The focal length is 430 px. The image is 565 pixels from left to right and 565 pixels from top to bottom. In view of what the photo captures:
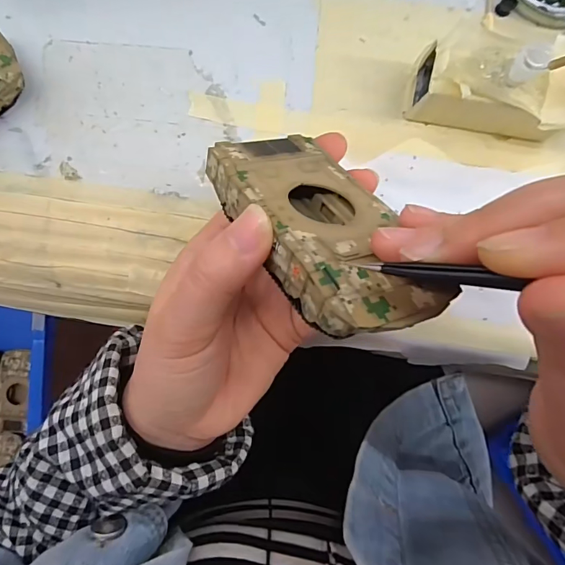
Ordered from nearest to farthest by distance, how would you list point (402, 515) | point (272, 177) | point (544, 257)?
point (544, 257) < point (272, 177) < point (402, 515)

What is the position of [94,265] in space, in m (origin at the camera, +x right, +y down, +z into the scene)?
(-0.108, -0.010, 0.228)

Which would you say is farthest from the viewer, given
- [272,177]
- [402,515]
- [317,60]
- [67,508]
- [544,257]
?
[402,515]

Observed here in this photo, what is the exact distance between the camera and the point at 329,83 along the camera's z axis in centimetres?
25.2

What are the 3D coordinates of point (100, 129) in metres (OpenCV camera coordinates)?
(-0.110, -0.092, 0.239)

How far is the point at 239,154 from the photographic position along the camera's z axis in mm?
165

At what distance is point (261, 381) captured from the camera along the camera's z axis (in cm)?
20.5

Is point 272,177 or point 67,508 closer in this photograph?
point 272,177

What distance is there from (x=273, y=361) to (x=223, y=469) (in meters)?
0.058

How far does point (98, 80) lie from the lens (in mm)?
239

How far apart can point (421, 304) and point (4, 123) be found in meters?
0.252

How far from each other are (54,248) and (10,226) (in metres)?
0.027

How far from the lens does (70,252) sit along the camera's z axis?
22.6cm

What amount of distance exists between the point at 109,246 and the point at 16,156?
3.23 inches

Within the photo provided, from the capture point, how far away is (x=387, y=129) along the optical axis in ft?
0.836

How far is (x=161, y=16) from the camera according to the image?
9.63 inches

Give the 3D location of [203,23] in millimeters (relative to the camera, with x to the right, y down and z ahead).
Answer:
(-49, -156, 248)

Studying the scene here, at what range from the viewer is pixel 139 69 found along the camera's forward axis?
242 millimetres

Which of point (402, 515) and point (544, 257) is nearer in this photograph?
point (544, 257)

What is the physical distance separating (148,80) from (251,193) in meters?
0.146

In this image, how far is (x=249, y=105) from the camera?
0.814ft

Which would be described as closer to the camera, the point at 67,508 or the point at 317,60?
the point at 67,508

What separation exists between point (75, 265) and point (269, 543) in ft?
0.596
